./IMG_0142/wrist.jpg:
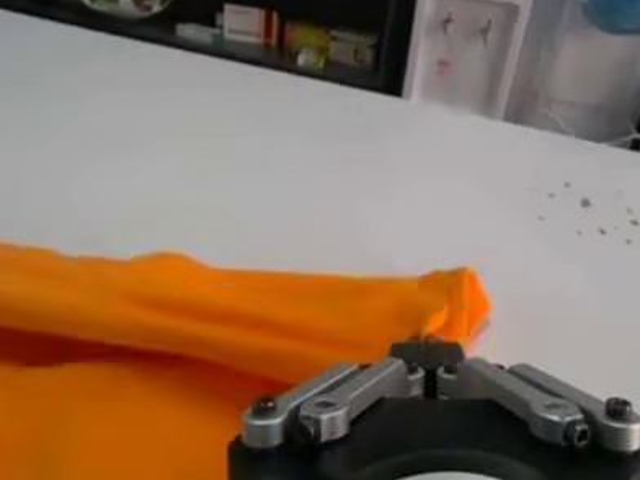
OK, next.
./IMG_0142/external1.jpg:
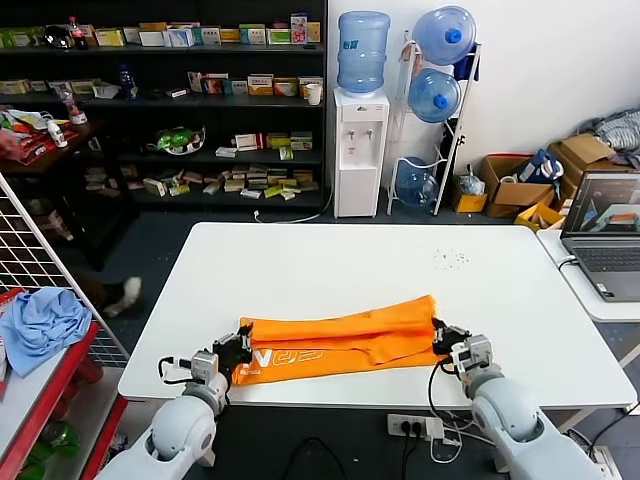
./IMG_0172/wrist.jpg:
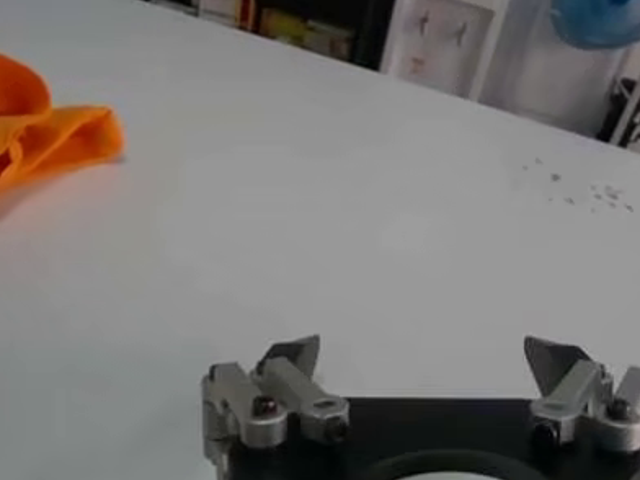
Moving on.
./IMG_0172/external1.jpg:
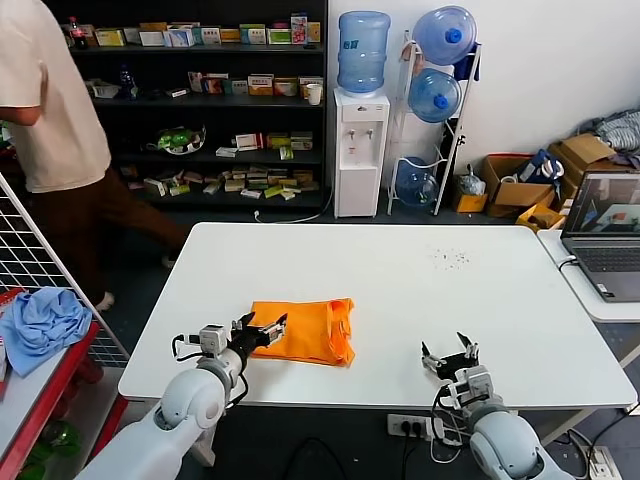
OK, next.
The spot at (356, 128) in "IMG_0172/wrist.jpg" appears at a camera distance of 18.7 in.
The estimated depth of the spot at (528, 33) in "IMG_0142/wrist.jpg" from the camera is 62.2 in.
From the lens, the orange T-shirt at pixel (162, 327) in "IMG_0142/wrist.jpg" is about 11.0 in away.
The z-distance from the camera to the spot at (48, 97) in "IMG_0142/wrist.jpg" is 20.2 in.
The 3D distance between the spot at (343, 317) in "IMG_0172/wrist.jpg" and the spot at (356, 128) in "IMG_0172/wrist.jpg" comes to 9.6 in.
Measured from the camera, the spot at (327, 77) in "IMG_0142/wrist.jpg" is 64.3 in away.
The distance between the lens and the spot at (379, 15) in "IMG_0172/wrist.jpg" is 65.2 in.
